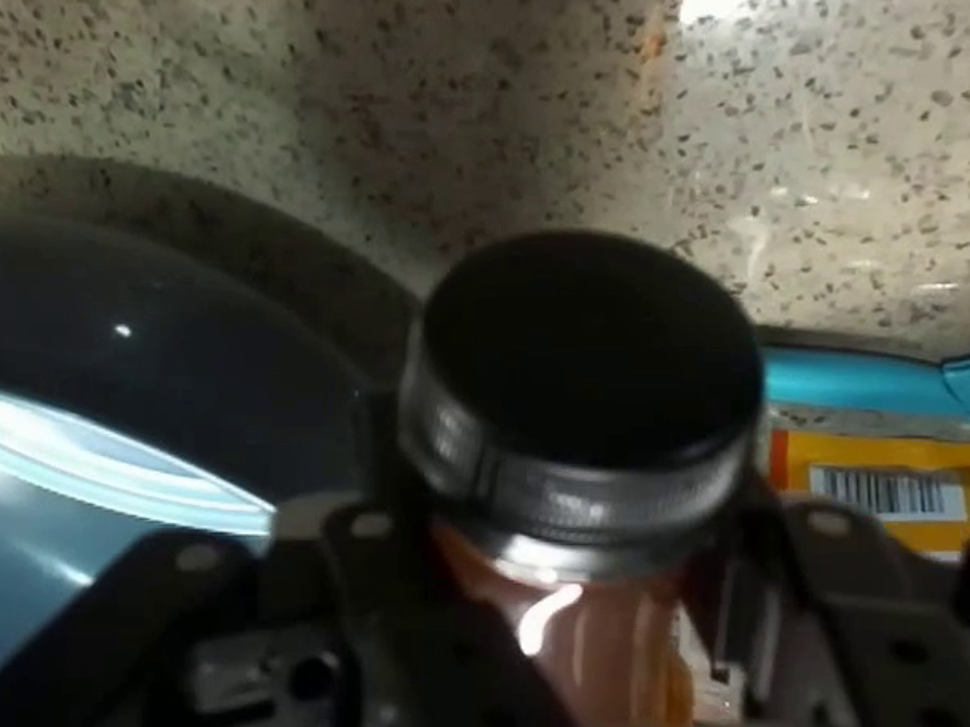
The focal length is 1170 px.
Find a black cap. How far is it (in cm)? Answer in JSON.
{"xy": [581, 388], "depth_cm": 13.3}
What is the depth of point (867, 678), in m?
0.095
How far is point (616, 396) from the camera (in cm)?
13.2
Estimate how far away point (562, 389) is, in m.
0.133
